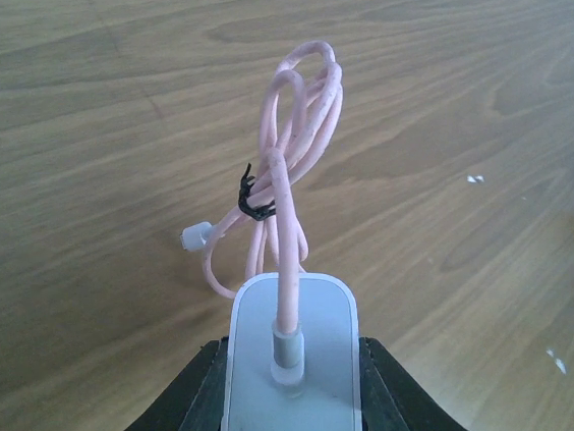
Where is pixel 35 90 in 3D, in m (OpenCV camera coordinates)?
(-0.096, -0.048, 0.153)

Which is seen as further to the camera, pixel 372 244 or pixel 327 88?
pixel 372 244

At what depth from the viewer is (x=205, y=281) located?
0.156 metres

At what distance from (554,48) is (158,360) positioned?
460 mm

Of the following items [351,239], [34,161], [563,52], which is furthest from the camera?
[563,52]

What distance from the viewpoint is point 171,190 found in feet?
0.536

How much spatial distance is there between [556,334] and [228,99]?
240 millimetres

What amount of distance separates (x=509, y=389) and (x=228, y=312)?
162 millimetres

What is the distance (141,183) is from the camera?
15.9 cm

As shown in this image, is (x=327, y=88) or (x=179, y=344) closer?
(x=327, y=88)

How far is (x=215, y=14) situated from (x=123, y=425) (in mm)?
190

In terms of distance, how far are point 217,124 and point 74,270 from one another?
0.285 ft

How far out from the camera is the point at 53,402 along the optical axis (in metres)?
0.122

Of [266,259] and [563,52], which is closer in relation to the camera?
[266,259]

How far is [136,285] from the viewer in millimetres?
145

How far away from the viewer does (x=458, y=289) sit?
218 mm

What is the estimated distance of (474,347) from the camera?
20.9 cm

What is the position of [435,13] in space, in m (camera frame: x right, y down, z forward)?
(0.116, -0.158, 0.311)

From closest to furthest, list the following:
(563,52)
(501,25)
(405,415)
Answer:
(405,415), (501,25), (563,52)

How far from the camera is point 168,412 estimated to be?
63 millimetres

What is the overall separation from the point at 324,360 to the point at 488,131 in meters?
0.264

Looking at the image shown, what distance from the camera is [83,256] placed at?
0.460 ft

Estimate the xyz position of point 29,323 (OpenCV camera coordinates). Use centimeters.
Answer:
(-8.2, 3.4, 12.6)
